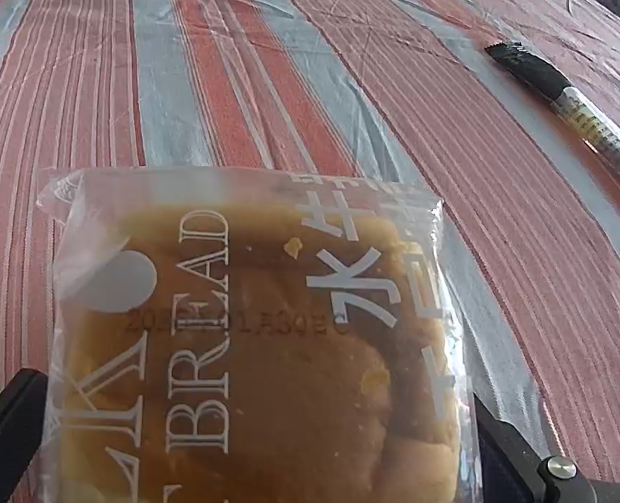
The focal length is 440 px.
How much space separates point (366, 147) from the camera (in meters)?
0.184

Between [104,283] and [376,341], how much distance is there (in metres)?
0.058

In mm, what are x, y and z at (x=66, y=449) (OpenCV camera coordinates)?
(-44, 38, 66)

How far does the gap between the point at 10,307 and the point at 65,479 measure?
7.9 cm

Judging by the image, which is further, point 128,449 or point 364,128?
point 364,128

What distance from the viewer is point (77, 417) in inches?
2.72

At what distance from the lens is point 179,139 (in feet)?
0.561

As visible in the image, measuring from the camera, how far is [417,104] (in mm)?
211

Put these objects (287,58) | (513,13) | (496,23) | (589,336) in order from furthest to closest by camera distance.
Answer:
(513,13), (496,23), (287,58), (589,336)

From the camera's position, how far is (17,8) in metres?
0.248

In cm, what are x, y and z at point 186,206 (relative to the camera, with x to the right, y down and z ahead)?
(-2.8, -1.0, 9.7)

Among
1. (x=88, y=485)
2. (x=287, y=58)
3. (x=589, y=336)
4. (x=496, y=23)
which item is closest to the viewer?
(x=88, y=485)

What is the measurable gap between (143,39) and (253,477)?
0.788 ft

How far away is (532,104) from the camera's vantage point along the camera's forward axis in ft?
0.779

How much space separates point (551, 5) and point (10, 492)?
0.622m

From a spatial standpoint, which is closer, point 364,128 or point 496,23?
point 364,128

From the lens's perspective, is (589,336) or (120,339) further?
(589,336)

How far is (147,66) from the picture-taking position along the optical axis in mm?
203

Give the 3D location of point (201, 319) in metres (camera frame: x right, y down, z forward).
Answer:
(-0.021, 0.013, 0.082)

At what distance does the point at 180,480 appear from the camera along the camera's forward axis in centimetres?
6.7

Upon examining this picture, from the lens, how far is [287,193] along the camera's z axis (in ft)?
0.342

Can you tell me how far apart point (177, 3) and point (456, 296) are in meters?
0.256
